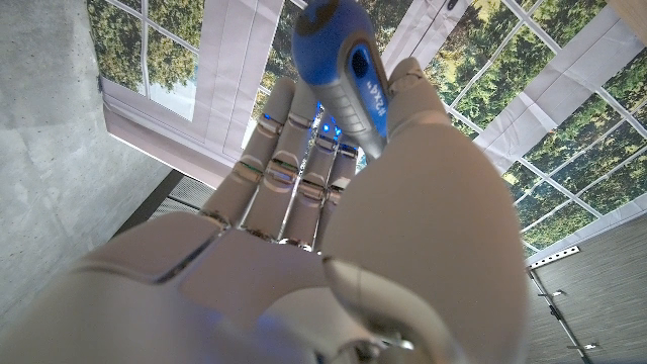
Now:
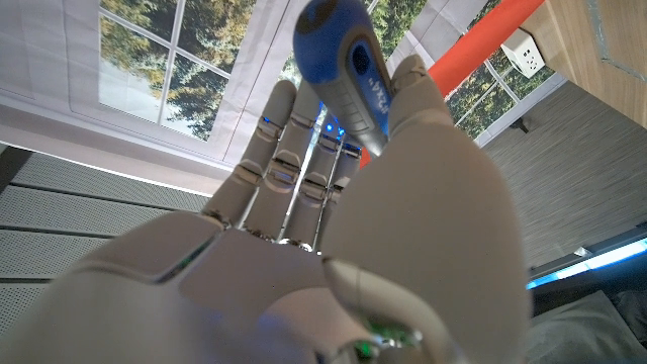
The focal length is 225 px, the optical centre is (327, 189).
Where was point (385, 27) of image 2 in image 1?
[494, 90]
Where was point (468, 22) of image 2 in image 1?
[604, 80]
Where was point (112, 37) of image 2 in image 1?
[261, 104]
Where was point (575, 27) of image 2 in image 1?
out of view
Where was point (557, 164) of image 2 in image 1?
out of view
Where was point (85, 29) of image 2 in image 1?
[246, 99]
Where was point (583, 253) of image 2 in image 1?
out of view
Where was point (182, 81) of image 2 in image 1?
hidden
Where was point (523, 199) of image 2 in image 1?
out of view
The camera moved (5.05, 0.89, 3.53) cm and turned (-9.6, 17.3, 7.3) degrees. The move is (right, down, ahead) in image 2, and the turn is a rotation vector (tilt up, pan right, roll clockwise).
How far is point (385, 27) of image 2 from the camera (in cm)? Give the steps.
Match in image 1: (494, 90)
Lens distortion: small, but non-square pixels can throw off triangulation
Depth by eye: about 54.1 cm
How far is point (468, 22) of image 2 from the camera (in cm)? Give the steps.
Match in image 1: (604, 80)
Lens distortion: small, but non-square pixels can throw off triangulation
Depth by eye: about 59.1 cm
